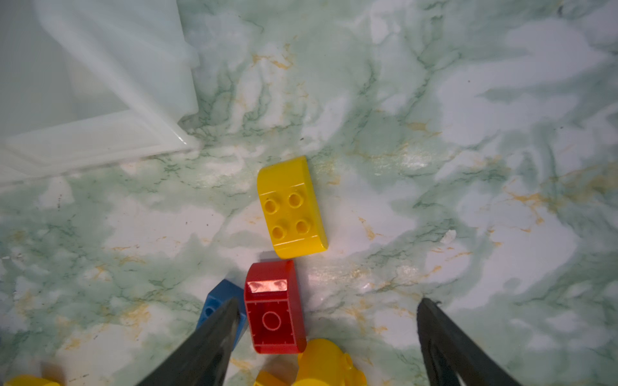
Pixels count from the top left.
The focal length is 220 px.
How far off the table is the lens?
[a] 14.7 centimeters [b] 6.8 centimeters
a
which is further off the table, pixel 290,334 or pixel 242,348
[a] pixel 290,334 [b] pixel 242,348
a
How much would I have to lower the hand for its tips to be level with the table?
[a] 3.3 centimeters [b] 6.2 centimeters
b
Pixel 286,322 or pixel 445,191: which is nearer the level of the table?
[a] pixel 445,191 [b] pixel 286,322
a
